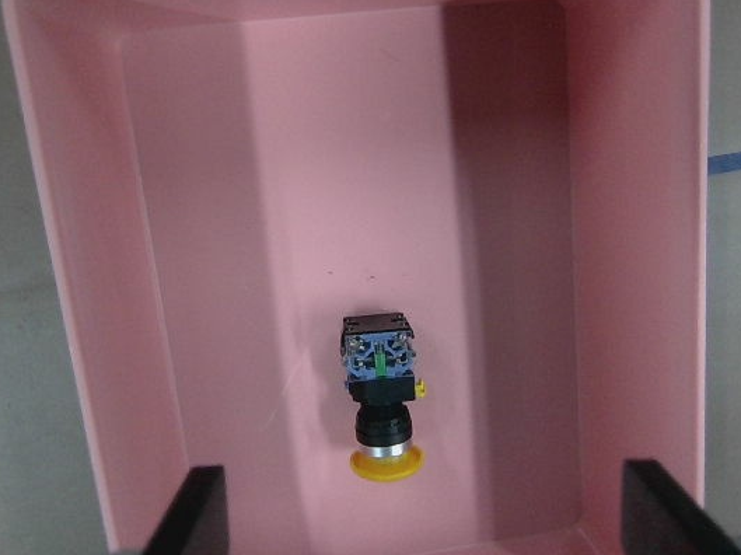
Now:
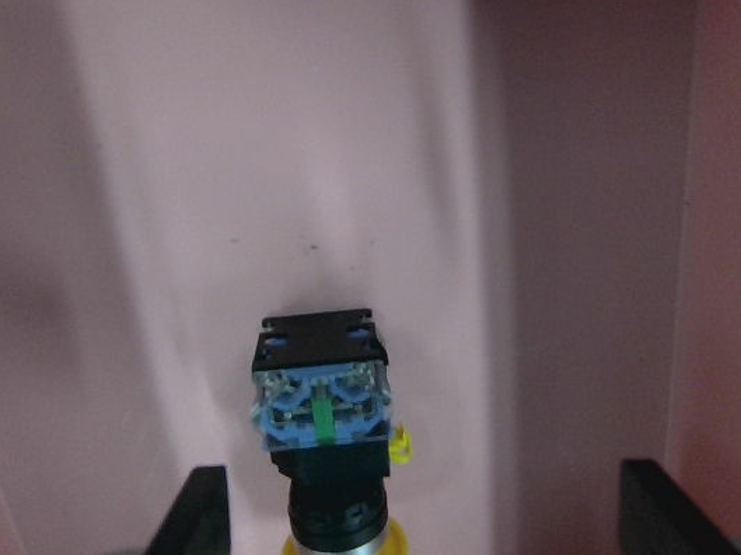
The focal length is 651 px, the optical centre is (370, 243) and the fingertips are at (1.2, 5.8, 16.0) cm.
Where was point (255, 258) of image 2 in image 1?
[341, 283]
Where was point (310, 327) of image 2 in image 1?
[371, 319]
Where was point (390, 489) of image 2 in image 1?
[412, 418]
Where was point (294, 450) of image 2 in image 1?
[364, 382]
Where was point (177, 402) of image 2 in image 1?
[292, 368]
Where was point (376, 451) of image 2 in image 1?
[408, 383]
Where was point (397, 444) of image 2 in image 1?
[418, 385]
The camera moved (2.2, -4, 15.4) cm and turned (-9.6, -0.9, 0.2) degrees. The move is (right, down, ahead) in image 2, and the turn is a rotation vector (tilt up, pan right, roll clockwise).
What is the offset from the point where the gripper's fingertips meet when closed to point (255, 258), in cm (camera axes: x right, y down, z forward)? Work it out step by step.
Match in image 1: (341, 283)
Lens distortion: small
Without the rotation = (341, 283) rotated by (9.6, 0.9, -0.2) degrees = (351, 174)
Parallax in x = 351 - 255 = 96 px
Pixels from centre = 351 - 370 = -19 px
Depth = (focal length · move right - pixels from centre · move ahead) / parallax = (651 · 2.2 - (-19) · 15.4) / 96 = (1432.2 - (-292.6)) / 96 = 1724.8 / 96 = 18.0 cm
Right of the camera = (x - centre x) · depth / focal length = (255 - 370) · 18.0 / 651 = -3.2 cm
Down from the camera = (y - centre y) · depth / focal length = (258 - 243) · 18.0 / 651 = 0.4 cm
Offset = (right, down, depth) - fingertips = (-3.2, 0.4, 18.0) - (1.2, 5.8, 16.0) = (-4.4, -5.4, 2.0) cm
Is that point where the fingertips would close? no
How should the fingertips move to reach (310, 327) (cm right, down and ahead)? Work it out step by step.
Match in image 1: (371, 319)
Lens distortion: small
Without the rotation = (371, 319) rotated by (9.6, 0.9, -0.2) degrees = (381, 210)
Parallax in y = 210 - 327 = -117 px
Pixels from centre = 210 - 243 = -33 px
Depth = (focal length · move down - pixels from centre · move ahead) / parallax = (651 · (-4) - (-33) · 15.4) / (-117) = (-2604 - (-508.2)) / (-117) = -2095.8 / (-117) = 17.9 cm
Right of the camera = (x - centre x) · depth / focal length = (310 - 370) · 17.9 / 651 = -1.6 cm
Down from the camera = (y - centre y) · depth / focal length = (327 - 243) · 17.9 / 651 = 2.3 cm
Offset = (right, down, depth) - fingertips = (-1.6, 2.3, 17.9) - (1.2, 5.8, 16.0) = (-2.8, -3.5, 1.9) cm
Is that point where the fingertips would close? no
